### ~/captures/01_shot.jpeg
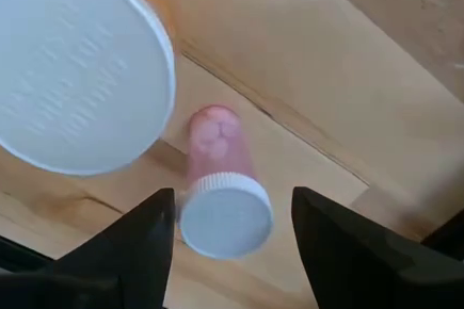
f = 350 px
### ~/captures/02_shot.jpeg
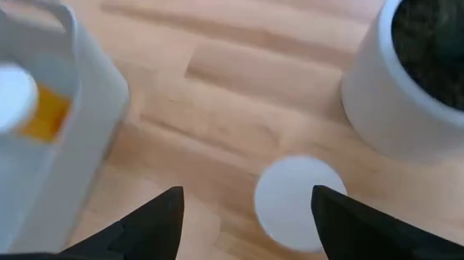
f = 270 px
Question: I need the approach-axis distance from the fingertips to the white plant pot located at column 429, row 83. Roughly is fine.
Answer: 2 in

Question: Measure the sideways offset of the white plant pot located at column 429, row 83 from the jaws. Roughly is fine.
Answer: 4 in to the right

